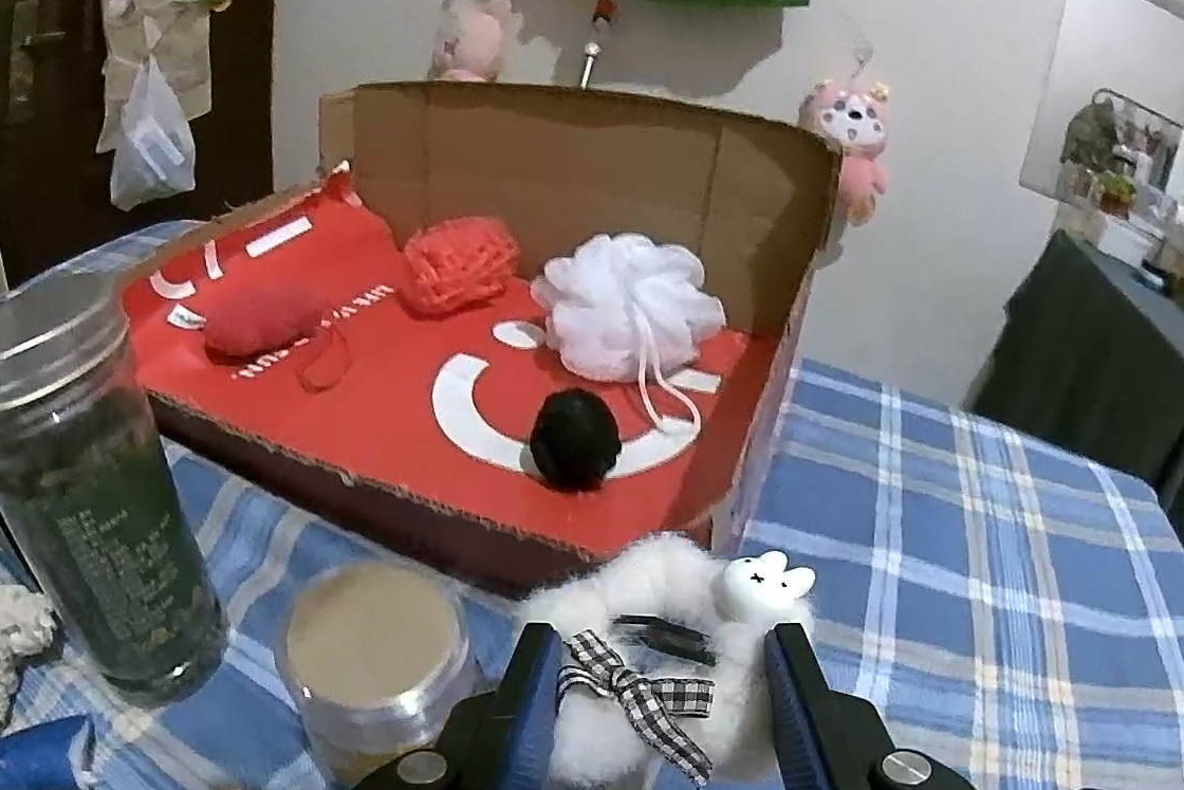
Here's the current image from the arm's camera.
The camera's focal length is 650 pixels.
If the robot turns its camera a little to the right, does the cardboard box seen at (408, 453) move toward the middle of the view?
[a] no [b] yes
a
Which side of the photo is the cardboard box seen at (408, 453) on, left or right?
[a] right [b] left
b
